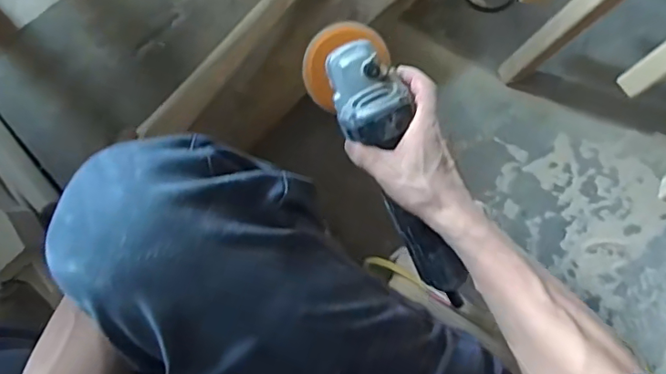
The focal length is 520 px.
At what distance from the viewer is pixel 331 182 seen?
0.809 metres

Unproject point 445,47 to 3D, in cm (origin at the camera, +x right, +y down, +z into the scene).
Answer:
(20.4, -25.2, 94.1)

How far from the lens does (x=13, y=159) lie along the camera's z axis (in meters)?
0.729

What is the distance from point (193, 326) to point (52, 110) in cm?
57.1

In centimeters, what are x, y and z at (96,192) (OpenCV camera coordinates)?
(-13.1, 0.3, 28.7)

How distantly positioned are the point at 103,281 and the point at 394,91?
1.031 feet

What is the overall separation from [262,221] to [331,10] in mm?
529

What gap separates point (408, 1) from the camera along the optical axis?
79.8 centimetres

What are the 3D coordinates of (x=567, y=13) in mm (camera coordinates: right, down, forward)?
(328, -243, 727)

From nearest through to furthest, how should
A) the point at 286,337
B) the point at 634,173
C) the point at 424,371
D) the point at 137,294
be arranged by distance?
the point at 137,294 < the point at 286,337 < the point at 424,371 < the point at 634,173

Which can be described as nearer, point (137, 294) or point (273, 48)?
point (137, 294)

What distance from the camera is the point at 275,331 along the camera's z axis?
318mm

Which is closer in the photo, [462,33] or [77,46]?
[77,46]

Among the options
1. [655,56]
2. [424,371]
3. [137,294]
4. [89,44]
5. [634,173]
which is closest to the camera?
[137,294]

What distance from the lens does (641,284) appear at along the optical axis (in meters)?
0.827

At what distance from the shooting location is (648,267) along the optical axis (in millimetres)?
832

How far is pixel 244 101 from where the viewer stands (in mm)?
722

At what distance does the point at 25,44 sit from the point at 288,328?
66.3 cm

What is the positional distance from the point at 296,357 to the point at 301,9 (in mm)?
563

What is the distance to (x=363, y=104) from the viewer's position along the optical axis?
49.2cm

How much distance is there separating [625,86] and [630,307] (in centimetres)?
35.7

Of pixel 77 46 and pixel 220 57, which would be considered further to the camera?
pixel 77 46

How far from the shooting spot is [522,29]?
88.0 cm
